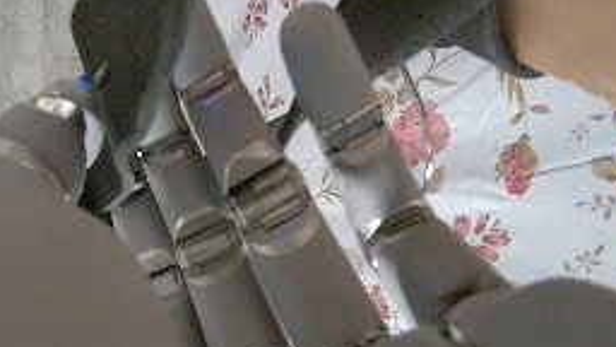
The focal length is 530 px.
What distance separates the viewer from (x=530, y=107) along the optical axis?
56.6cm

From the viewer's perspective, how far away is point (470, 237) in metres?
0.609

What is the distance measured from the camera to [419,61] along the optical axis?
2.062ft

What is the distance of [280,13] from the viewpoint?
0.744 metres

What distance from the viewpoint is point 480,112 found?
0.593 m

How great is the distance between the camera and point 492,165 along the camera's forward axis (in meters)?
0.591

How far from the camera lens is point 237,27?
2.632ft

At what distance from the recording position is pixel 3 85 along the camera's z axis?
2.421ft
